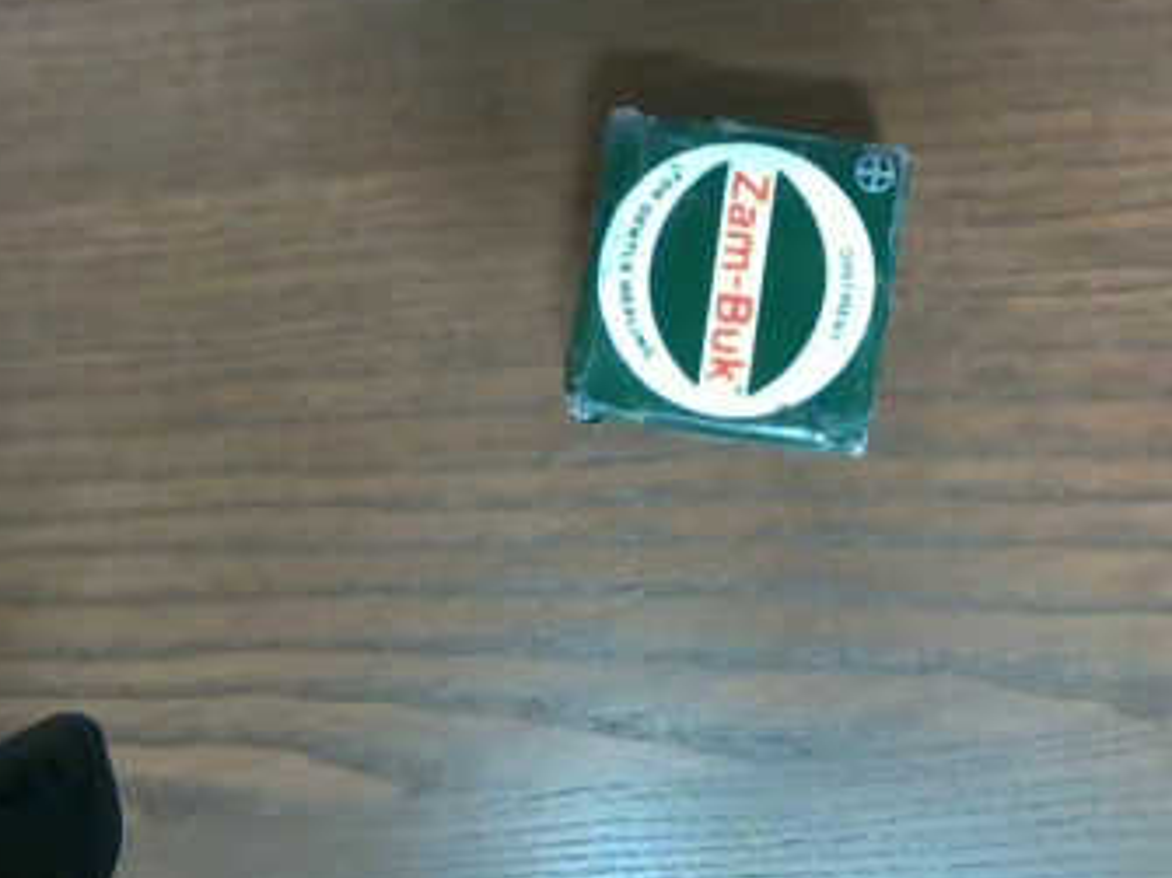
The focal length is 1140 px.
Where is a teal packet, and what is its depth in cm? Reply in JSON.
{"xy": [732, 313], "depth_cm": 23.0}
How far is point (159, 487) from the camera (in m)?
0.262
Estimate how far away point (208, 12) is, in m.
0.264
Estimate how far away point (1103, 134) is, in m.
0.253
